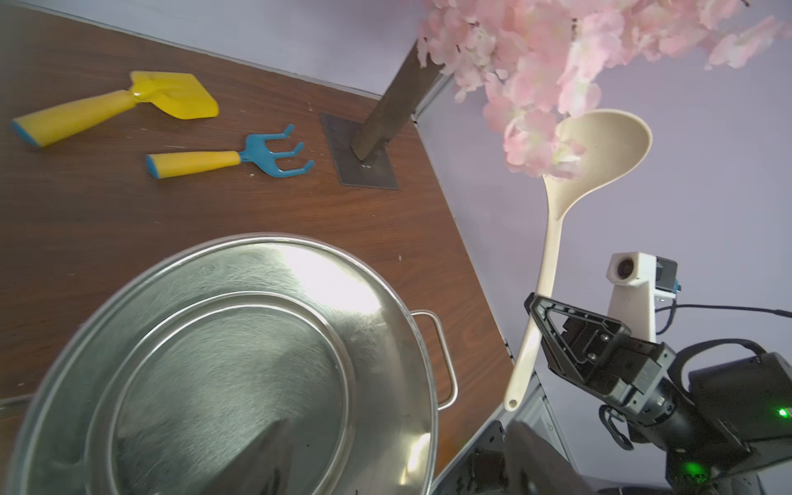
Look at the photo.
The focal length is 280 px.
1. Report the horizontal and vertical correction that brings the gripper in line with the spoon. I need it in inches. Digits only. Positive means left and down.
-8.2, -2.9
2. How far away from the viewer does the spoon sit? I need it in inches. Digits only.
10.4
